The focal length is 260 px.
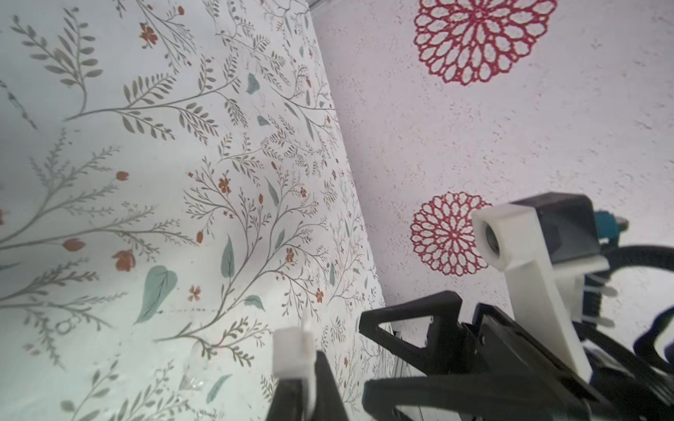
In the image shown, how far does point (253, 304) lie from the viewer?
21.9cm

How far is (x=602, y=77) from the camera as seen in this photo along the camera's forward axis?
457mm

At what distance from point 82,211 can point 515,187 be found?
611 mm

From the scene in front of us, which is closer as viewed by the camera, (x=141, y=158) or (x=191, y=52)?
(x=141, y=158)

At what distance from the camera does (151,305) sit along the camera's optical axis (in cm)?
14.2

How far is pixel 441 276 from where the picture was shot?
598 millimetres

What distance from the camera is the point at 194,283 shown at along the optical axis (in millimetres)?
171

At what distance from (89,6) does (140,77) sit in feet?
0.135

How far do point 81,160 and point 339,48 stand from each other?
53.9 cm

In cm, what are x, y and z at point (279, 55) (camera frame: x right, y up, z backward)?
(-8.2, 20.1, -35.9)

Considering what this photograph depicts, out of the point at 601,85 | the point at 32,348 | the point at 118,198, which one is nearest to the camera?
the point at 32,348

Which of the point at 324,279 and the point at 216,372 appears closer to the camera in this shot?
the point at 216,372

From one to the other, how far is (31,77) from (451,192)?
1.911 ft

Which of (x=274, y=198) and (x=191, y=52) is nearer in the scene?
(x=191, y=52)

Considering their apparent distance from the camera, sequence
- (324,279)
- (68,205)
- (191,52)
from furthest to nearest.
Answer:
(324,279), (191,52), (68,205)

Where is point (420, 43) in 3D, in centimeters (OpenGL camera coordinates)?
(15.2, 29.4, -51.5)

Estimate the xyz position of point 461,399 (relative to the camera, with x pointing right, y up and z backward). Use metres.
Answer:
(0.058, -0.084, -0.128)

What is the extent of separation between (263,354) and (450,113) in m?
0.506

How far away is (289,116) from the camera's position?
34.6 cm

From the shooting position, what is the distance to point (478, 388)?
0.128 meters

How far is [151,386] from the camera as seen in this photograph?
5.26 inches

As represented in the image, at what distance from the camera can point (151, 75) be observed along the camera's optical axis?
172 millimetres

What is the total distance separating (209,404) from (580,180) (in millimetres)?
617
